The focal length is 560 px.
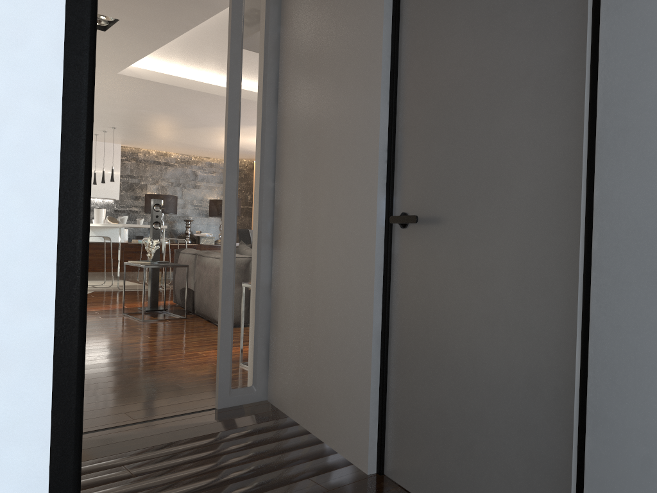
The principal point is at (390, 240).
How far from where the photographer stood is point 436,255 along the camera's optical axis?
74.9 inches

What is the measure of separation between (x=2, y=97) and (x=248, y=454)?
2143 mm

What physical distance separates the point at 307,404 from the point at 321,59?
159 centimetres

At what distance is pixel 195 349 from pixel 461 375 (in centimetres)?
312

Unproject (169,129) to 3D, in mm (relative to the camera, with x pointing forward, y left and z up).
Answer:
(8780, 3434, 1734)

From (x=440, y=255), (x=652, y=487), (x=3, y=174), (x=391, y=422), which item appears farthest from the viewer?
(x=391, y=422)

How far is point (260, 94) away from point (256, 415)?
5.45 ft

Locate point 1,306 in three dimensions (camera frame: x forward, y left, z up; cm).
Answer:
(40, 28, -5)

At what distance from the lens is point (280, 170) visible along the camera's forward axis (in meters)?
2.99

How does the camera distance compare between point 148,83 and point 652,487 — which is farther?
point 148,83

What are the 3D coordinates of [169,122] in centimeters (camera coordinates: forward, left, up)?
(827, 325, 173)

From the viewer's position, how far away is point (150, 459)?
2202 mm

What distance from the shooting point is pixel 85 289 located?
1.53ft

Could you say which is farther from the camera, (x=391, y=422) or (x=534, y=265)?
(x=391, y=422)

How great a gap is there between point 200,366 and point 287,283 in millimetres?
1353

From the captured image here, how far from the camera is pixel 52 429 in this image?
0.45 meters

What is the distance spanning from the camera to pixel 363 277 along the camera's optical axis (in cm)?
221

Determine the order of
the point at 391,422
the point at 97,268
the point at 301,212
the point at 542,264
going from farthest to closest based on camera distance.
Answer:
the point at 97,268
the point at 301,212
the point at 391,422
the point at 542,264

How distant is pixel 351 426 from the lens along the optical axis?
7.39 ft

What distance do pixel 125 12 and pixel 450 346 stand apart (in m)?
3.76

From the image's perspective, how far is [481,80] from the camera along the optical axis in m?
1.74

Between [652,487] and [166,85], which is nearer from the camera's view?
[652,487]

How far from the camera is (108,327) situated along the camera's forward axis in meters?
5.18
